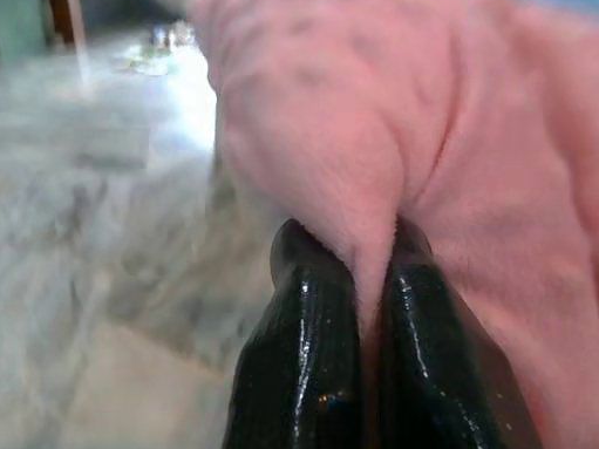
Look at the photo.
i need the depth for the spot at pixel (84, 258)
872 millimetres
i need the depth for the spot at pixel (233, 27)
140 millimetres
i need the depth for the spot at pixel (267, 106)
98 millimetres
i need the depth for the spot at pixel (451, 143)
104 millimetres
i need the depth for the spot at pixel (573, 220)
102 millimetres
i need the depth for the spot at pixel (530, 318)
90 millimetres
